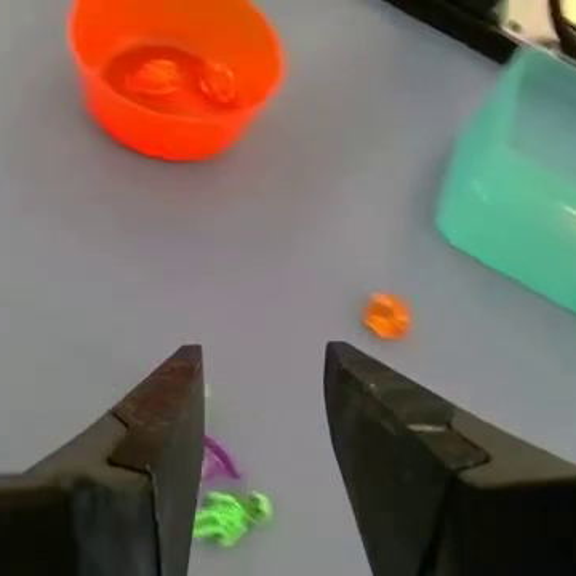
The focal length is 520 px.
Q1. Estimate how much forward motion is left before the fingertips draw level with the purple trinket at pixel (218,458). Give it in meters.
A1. around 0.092 m

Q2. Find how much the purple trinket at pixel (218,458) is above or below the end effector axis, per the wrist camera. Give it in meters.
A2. down 0.095 m

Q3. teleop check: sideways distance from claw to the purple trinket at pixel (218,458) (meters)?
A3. left 0.008 m

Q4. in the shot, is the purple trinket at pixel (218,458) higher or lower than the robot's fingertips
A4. lower

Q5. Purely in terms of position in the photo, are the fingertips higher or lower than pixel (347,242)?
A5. lower

